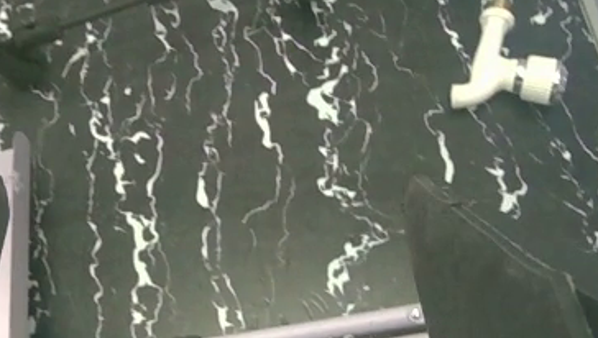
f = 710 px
**From the camera, how far is the surface at (429, 215)?**
13.9 cm

**How far is the surface at (270, 4) from me, looking through this camera?**
65.8 cm

**Tell me the distance from the viewpoint to the surface at (271, 268).**
56.1 cm

**Tell me how far it is between the surface at (271, 268) and the surface at (91, 151).**
18.6 cm

